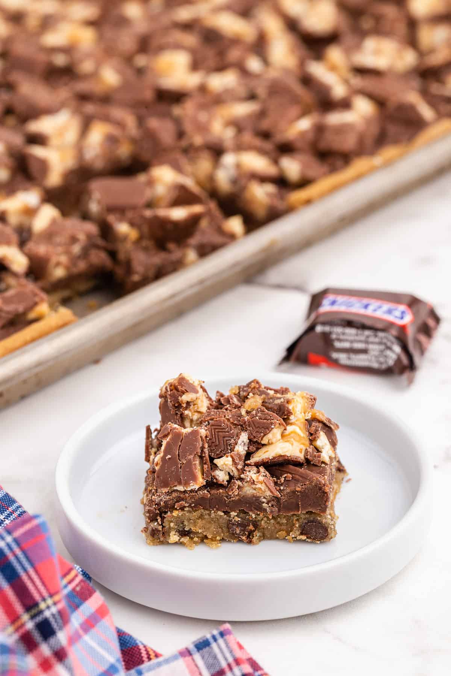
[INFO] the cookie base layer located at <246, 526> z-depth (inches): 13.4
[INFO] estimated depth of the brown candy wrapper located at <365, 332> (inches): 16.6
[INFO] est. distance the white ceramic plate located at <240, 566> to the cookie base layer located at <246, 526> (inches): 0.5
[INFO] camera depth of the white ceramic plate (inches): 13.2
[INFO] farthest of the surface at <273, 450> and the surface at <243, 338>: surface at <243, 338>
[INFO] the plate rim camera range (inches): 12.4
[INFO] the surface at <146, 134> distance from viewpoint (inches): 21.1
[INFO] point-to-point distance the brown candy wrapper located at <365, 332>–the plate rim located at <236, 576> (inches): 5.1
